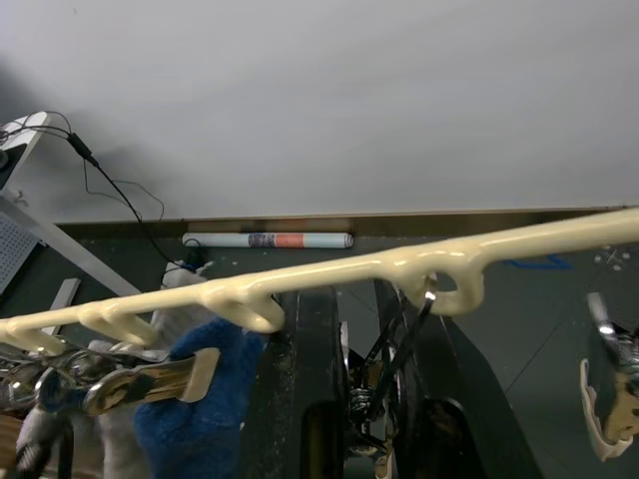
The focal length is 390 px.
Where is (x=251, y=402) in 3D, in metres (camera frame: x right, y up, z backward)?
(-0.011, -0.027, -0.063)

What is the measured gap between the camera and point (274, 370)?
6.6 centimetres

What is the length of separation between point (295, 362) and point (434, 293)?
0.027 meters

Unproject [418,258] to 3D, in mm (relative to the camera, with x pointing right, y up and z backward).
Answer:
(16, -4, -66)

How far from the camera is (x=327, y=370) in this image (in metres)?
0.064

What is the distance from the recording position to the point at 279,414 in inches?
2.36

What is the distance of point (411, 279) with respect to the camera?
67mm

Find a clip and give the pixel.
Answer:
(370, 391)

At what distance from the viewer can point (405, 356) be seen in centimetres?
6.7

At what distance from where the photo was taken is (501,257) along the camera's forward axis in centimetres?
6.4

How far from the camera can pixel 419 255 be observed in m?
0.066

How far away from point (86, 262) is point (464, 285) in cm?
110.1

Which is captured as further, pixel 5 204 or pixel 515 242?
pixel 5 204

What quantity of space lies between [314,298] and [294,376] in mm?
16

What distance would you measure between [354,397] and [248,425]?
27 millimetres

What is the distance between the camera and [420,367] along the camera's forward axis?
2.52 inches

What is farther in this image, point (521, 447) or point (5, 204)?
point (5, 204)
